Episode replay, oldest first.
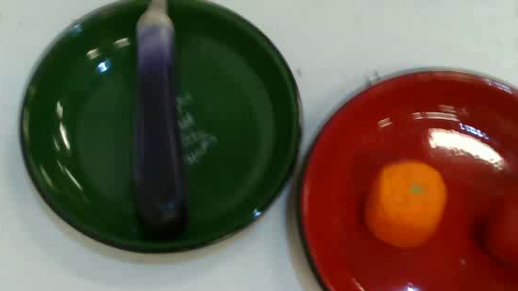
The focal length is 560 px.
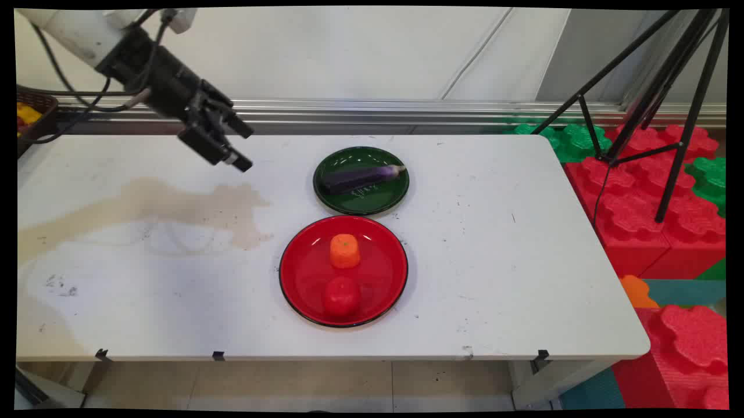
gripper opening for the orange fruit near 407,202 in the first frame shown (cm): 5.7
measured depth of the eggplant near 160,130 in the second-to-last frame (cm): 43.6
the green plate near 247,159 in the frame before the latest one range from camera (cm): 47.1
